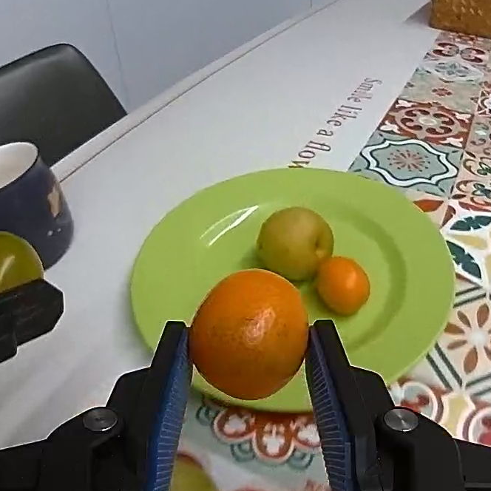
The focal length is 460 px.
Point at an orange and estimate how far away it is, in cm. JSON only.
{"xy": [248, 334], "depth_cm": 10.8}
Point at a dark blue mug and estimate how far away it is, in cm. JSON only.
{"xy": [5, 191], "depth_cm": 29.7}
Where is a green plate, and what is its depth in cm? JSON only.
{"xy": [202, 240], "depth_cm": 34.4}
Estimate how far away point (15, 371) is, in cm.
27.1
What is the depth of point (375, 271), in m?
0.309
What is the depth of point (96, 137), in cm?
51.8
